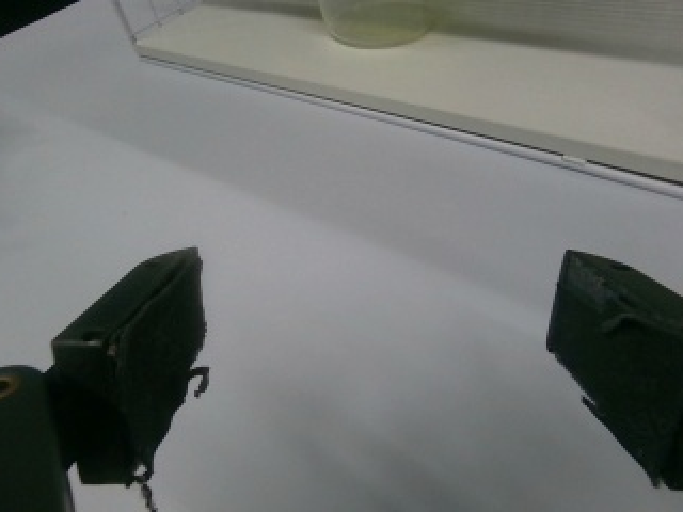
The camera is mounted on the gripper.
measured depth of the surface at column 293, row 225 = 22.0 cm.
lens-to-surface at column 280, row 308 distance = 18.8 cm.
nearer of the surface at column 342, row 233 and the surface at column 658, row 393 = The surface at column 658, row 393.
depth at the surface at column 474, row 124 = 23.4 cm.
